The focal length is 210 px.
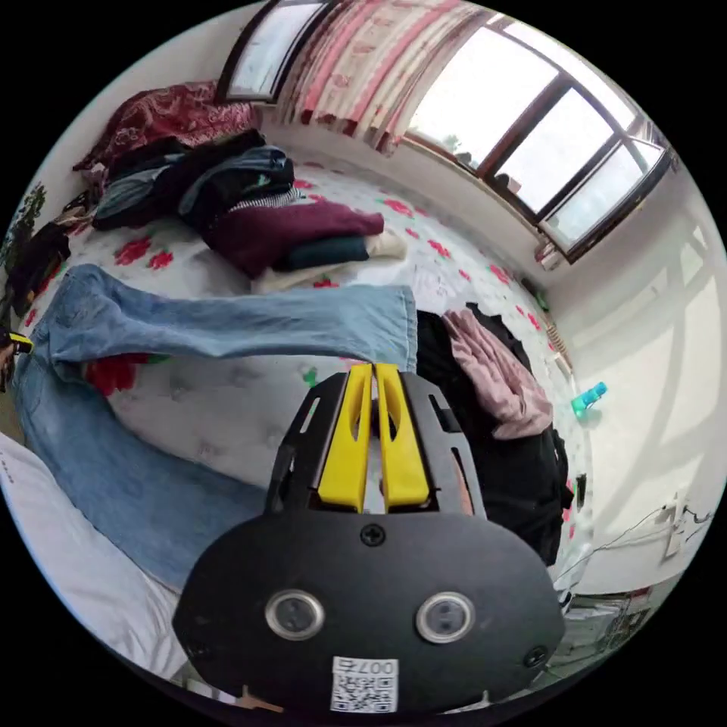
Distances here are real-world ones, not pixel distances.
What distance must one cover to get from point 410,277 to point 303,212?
466 mm

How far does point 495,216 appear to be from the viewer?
124.2 cm

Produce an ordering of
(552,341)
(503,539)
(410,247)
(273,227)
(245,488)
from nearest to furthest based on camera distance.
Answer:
(503,539)
(245,488)
(273,227)
(410,247)
(552,341)

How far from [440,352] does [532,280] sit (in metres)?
1.84

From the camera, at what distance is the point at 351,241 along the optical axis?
22.41 inches

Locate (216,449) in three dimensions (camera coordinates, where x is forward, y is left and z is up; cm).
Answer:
(32.0, 27.2, -14.3)

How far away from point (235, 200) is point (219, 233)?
18.6cm

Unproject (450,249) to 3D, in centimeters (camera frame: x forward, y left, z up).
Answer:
(110.5, -51.8, 73.7)

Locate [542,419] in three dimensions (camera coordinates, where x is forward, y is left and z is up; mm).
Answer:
(501, -537, -146)

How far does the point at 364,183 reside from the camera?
117.8cm

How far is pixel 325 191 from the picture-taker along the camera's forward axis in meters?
0.91

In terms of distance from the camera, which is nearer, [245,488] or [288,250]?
[245,488]

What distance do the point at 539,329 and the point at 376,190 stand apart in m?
1.51

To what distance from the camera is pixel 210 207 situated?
0.43m

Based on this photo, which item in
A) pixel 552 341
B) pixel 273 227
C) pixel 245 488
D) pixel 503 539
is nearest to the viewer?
pixel 503 539

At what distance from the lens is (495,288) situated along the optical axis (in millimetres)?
1114

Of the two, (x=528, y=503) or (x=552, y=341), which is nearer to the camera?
(x=528, y=503)

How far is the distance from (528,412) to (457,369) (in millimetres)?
242

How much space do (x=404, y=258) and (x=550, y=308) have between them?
169.2 centimetres

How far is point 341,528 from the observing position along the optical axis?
0.151ft

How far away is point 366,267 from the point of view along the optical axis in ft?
2.30

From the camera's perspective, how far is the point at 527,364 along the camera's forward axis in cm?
75.7
